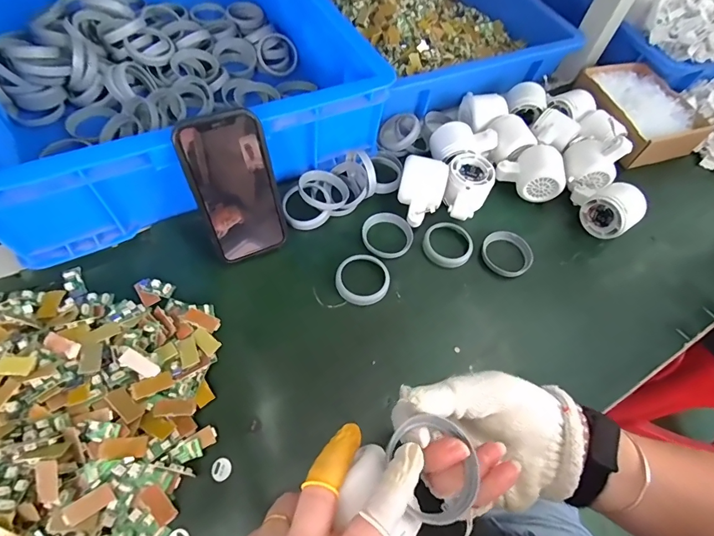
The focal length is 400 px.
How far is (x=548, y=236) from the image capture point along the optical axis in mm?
491

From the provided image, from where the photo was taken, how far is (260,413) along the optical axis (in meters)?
0.360

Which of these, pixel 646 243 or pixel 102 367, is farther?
pixel 646 243

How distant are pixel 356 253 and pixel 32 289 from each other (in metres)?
0.324

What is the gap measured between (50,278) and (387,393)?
0.355 m

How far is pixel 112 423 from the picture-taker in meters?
0.334

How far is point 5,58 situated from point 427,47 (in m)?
0.535

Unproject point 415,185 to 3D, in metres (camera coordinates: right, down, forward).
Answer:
(0.071, -0.098, 0.471)

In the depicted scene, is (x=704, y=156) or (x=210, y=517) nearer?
(x=210, y=517)

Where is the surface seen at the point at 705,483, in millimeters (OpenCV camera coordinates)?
(261, 161, 284)

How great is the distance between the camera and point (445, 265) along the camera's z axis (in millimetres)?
460

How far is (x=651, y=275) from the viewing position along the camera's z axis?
1.561ft

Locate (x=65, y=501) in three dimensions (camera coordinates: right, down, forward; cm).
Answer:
(-21.3, 17.1, 30.6)

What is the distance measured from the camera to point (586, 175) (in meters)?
0.506

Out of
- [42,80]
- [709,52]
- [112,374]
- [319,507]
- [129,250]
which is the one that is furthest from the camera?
[709,52]

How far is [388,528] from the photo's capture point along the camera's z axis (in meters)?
0.201

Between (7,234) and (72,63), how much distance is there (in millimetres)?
250

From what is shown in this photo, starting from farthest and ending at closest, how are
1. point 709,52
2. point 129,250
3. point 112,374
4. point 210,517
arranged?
point 709,52, point 129,250, point 112,374, point 210,517

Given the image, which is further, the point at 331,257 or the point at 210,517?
the point at 331,257

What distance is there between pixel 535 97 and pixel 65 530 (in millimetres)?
687

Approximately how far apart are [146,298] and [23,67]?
325mm

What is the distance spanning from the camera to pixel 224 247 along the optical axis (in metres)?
0.431

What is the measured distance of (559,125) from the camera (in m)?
0.512
